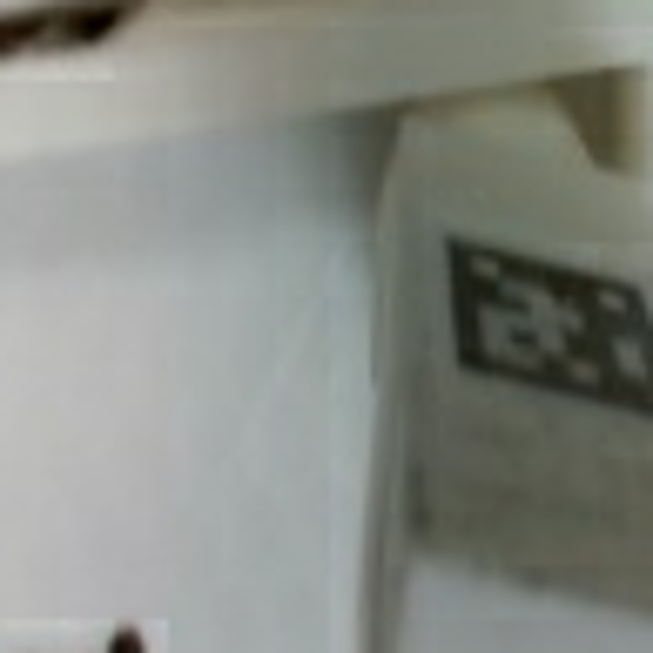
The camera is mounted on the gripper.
Question: What's the as-the-crow-flies distance from the point at [649, 393] to the leg near [582, 380]?
Answer: 0.6 cm.

Question: Where along the depth axis is the leg near [582, 380], counting from the camera?
Answer: 8.9 cm.

Question: Tell me how far it is between the point at [622, 84] and the point at [205, 292].
Answer: 6.2 cm.

